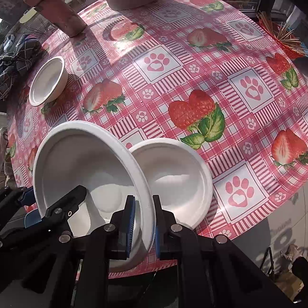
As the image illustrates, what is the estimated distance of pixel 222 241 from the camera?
0.064 metres

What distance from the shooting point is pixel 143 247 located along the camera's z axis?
8.1 cm

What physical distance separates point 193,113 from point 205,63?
3.93 inches

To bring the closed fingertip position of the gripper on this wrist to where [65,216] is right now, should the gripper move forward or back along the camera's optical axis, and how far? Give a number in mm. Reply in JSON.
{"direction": "back", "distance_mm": 39}

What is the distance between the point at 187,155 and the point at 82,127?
11.9 cm

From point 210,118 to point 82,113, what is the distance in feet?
0.739

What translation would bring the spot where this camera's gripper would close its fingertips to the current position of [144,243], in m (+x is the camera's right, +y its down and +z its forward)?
(0.004, 0.014, -0.046)

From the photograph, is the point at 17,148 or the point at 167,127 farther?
the point at 17,148

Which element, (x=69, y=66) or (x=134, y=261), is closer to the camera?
(x=134, y=261)

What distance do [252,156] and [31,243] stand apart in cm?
27.0

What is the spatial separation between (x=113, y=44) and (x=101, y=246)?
34.1cm

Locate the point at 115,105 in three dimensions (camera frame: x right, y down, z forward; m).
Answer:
(-0.065, -0.084, 0.234)

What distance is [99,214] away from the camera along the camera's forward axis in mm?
136

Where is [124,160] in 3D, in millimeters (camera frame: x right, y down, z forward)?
(-18, 4, 85)

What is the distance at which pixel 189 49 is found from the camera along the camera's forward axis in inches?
8.31

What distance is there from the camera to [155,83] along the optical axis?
0.723 ft

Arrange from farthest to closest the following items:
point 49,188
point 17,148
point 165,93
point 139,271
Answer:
point 17,148
point 165,93
point 139,271
point 49,188

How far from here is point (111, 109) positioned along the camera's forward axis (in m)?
0.235

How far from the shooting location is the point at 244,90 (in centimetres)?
19.2

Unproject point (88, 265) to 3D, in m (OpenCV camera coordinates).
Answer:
(-0.027, 0.047, 0.044)

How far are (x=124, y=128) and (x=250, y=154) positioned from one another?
0.201m

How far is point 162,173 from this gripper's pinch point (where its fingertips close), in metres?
0.085

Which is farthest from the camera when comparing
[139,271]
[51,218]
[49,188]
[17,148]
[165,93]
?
[17,148]

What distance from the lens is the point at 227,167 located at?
19.5cm

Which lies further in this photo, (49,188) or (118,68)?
(118,68)

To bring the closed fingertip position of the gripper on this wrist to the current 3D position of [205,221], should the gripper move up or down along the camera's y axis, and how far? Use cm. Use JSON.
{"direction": "down", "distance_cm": 5.1}

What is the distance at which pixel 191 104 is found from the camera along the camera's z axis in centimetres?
20.9
